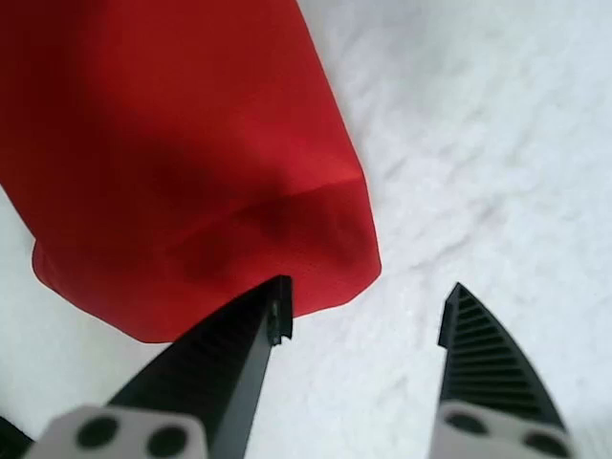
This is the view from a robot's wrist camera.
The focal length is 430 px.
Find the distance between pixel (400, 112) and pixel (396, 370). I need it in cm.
12.0 cm
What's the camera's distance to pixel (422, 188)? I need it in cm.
16.1 cm
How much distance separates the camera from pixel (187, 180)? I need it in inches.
6.2 in
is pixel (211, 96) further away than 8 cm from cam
yes
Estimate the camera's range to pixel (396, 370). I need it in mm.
203 mm
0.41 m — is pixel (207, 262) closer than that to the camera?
yes
